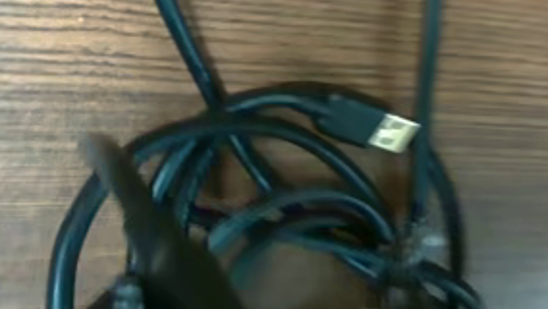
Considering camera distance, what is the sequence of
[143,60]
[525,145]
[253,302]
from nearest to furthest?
[143,60], [253,302], [525,145]

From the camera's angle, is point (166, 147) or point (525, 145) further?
point (525, 145)

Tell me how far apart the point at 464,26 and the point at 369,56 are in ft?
0.118

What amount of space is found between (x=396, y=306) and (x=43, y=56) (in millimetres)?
121

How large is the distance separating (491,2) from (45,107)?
14.5 centimetres

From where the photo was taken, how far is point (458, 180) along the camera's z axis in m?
0.213

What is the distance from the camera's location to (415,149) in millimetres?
203

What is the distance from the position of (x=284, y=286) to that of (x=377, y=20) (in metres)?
0.088

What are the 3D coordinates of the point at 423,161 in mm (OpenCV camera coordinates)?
(48, 2, 204)

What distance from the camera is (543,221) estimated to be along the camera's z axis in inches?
8.92

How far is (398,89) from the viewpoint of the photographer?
200 mm

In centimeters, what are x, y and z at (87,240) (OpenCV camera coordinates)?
(-5.2, 2.3, 17.8)

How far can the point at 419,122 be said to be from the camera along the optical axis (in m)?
0.202

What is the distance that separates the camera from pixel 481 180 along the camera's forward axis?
0.216 metres

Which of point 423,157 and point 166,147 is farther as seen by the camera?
point 423,157

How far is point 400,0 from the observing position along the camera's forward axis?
19.5 centimetres

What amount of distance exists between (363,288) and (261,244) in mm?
42

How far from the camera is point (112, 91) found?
0.568 ft

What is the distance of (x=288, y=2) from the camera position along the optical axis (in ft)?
0.604

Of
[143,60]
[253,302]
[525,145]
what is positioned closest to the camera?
[143,60]

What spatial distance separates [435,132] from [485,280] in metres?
0.057

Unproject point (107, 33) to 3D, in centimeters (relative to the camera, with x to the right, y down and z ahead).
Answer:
(-4.6, -3.3, 17.0)

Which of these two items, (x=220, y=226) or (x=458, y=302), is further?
(x=458, y=302)
